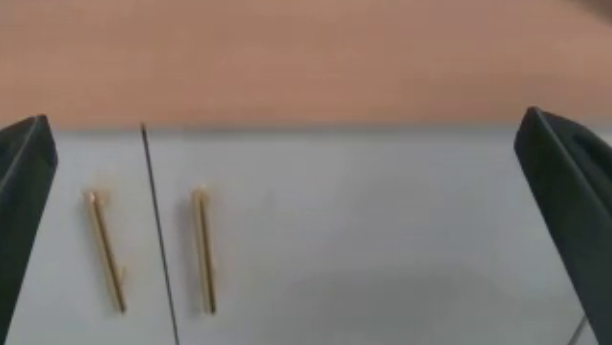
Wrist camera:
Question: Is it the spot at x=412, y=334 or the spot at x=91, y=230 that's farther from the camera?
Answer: That's the spot at x=412, y=334.

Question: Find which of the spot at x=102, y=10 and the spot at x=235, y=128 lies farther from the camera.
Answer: The farther one is the spot at x=102, y=10.

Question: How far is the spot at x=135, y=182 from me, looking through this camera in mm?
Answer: About 464 mm from the camera.

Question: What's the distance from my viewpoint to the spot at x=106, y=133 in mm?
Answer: Close to 429 mm.

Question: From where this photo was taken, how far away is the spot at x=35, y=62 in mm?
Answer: Roughly 443 mm.

